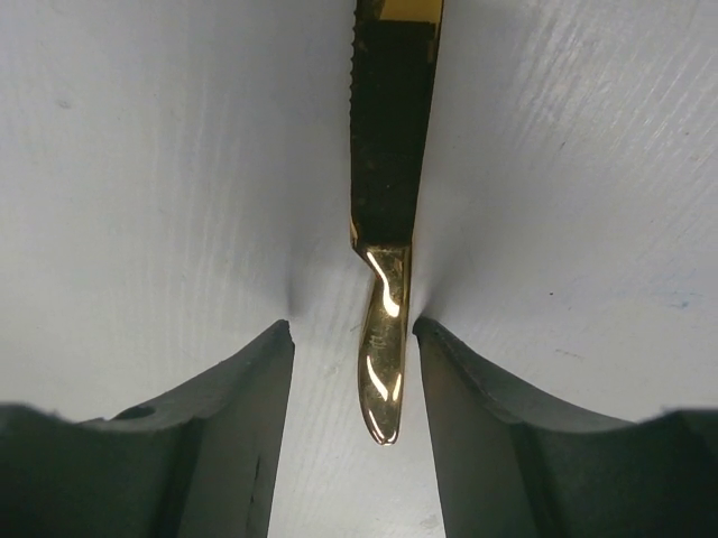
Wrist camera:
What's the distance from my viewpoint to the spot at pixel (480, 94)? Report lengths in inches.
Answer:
4.0 inches
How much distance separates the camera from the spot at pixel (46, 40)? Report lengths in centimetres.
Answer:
10.4 centimetres
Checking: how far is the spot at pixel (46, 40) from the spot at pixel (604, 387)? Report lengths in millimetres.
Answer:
199 millimetres
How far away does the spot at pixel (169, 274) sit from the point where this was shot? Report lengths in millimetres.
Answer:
147 millimetres
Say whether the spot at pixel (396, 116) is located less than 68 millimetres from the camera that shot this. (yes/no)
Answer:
No
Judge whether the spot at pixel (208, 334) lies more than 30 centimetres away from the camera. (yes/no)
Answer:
No
